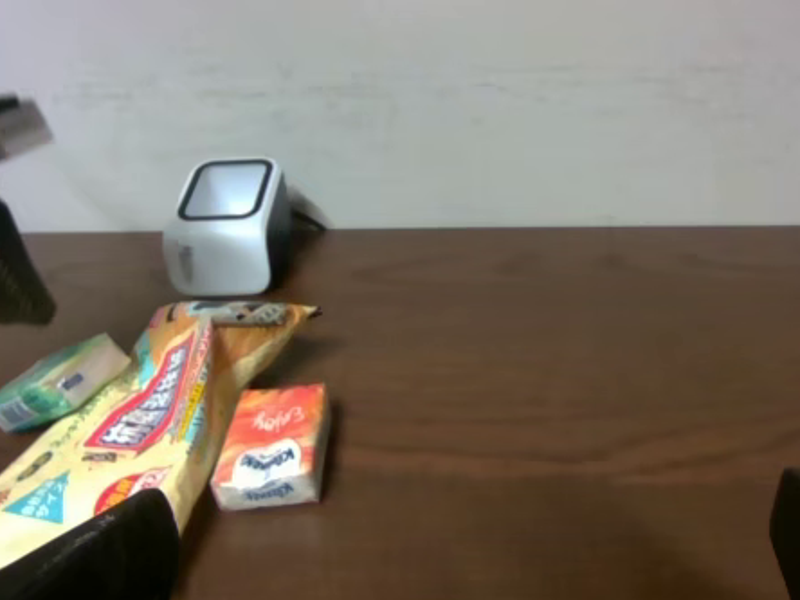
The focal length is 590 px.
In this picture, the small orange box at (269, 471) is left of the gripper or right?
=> left
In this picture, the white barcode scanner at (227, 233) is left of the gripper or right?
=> left
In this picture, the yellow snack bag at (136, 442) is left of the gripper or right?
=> left
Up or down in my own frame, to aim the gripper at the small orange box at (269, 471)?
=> down
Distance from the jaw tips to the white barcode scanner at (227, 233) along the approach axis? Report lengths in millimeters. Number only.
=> 388
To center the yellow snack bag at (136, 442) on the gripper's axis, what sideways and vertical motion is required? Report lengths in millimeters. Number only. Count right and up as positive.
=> (-170, -111)
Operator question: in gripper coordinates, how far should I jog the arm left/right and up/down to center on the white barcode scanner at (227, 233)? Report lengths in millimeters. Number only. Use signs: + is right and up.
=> (-193, -60)
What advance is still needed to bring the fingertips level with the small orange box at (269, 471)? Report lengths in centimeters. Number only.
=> 16.1
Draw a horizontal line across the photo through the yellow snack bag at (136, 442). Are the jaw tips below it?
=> yes
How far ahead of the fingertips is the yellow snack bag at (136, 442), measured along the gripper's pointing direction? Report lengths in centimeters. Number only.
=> 17.5
